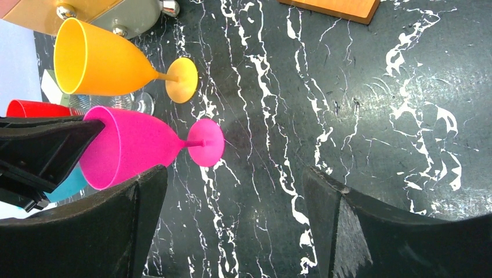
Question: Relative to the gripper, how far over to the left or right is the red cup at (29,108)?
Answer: Roughly 30.5 cm left.

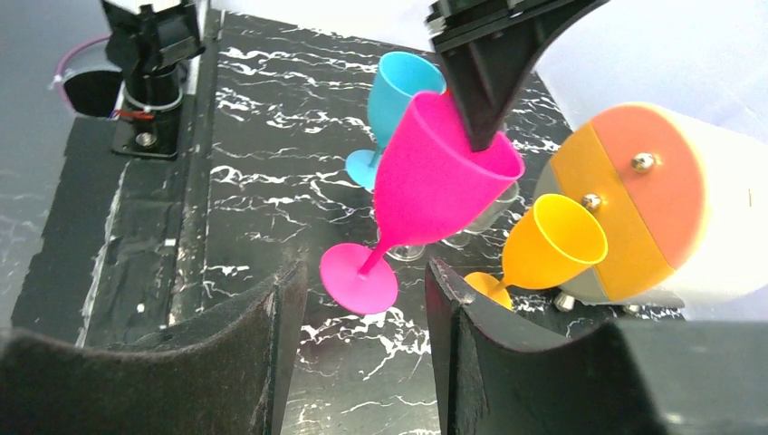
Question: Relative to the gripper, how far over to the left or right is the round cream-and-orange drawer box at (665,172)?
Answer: Roughly 30.1 cm right.

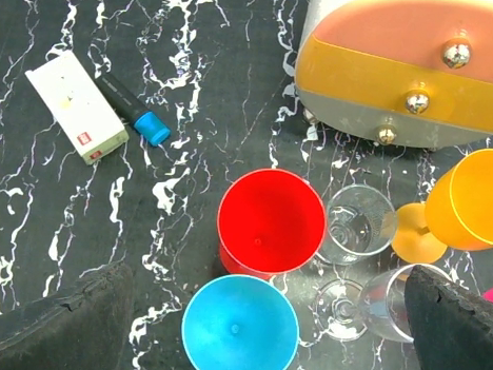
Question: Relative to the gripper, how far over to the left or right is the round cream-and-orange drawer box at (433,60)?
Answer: Roughly 13.3 cm right.

